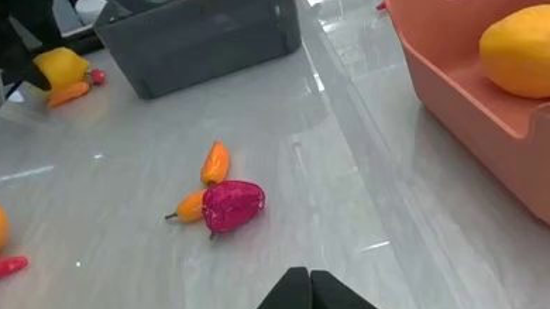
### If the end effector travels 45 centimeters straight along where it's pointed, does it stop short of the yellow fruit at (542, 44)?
No

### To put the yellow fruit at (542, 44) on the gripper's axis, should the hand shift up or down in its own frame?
Up

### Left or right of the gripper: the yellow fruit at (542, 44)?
right

